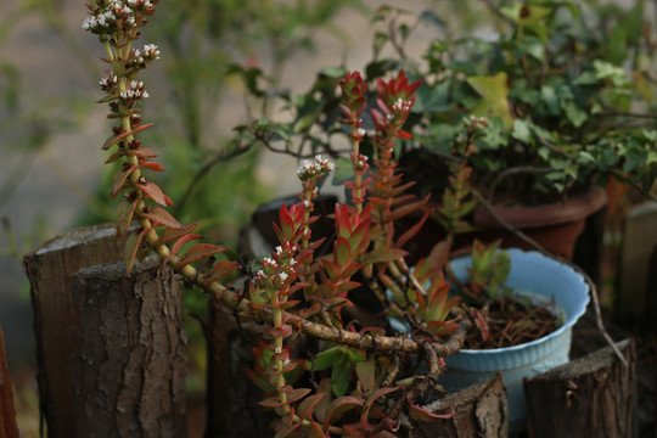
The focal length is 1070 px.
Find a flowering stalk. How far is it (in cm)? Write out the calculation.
Pixel: (357, 134)
Endpoints: (352, 72), (359, 212)
Apparent span = sqrt((359 - 352)^2 + (212 - 72)^2) = 140 px
Actual span: about 12.0 cm
Depth = focal length * actual span / apparent span = 1070 * 12.0 / 140 = 91.7 cm
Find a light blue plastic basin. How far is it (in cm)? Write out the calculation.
Pixel: (531, 353)
Endpoints: (509, 424), (562, 263)
Apparent span = sqrt((562 - 509)^2 + (424 - 263)^2) = 169 px
Actual span: about 16.3 cm
Depth = focal length * actual span / apparent span = 1070 * 16.3 / 169 = 103.2 cm
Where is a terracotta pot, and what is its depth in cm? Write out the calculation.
Pixel: (543, 223)
Endpoints: (477, 236), (604, 205)
Apparent span = sqrt((604 - 477)^2 + (236 - 205)^2) = 131 px
Actual span: about 14.4 cm
Depth = focal length * actual span / apparent span = 1070 * 14.4 / 131 = 117.6 cm
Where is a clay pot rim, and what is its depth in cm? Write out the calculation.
Pixel: (544, 212)
Endpoints: (475, 222), (606, 202)
Apparent span = sqrt((606 - 475)^2 + (222 - 202)^2) = 133 px
Actual span: about 14.5 cm
Depth = focal length * actual span / apparent span = 1070 * 14.5 / 133 = 116.7 cm
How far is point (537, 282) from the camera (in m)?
1.125
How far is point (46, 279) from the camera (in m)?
1.016
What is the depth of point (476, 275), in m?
1.096
